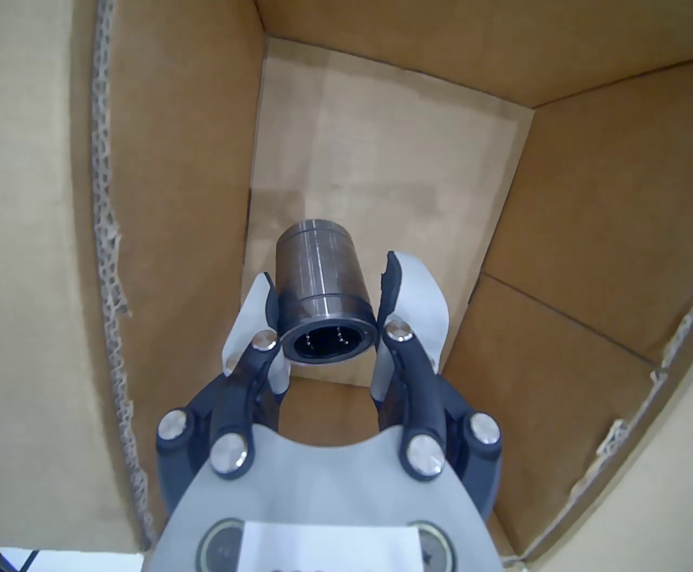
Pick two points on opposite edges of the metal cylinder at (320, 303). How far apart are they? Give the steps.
Actual size: about 7.6 cm
Opposite edges: (299, 223), (336, 362)
Size in the image = sqrt((336 - 299)^2 + (362 - 223)^2) = 144 px
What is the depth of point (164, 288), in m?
0.111
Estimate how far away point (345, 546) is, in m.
0.045
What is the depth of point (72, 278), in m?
0.071
